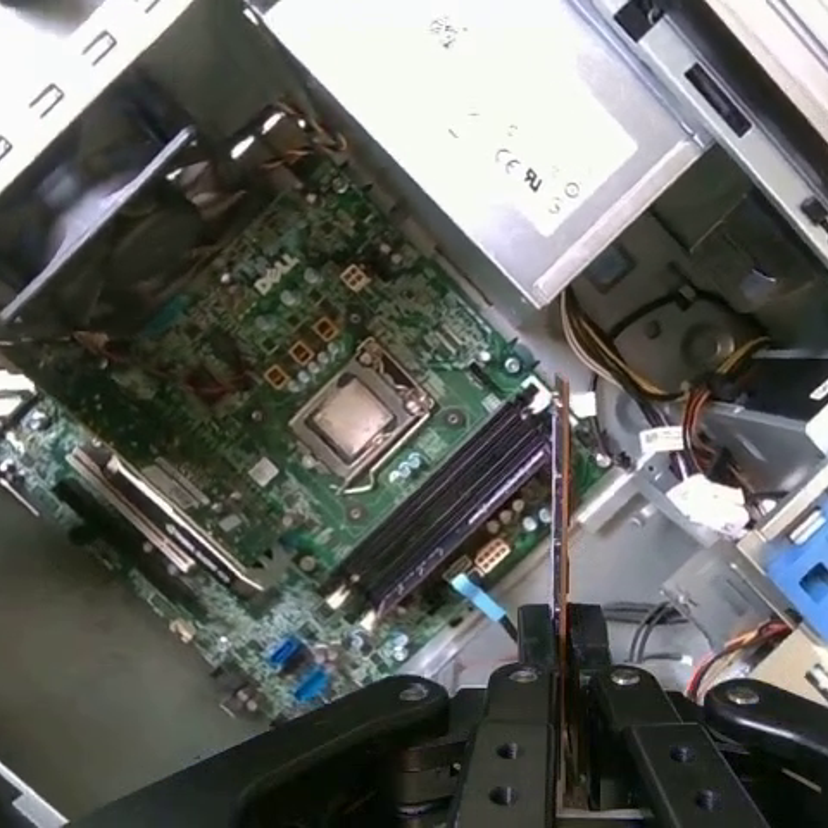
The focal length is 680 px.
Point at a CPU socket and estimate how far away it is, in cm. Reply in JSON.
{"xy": [363, 414], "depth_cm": 36.6}
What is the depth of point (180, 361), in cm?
36.5
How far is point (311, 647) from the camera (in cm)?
38.0
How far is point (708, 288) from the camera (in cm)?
38.0
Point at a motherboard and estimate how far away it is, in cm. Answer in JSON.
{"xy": [314, 444], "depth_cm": 36.6}
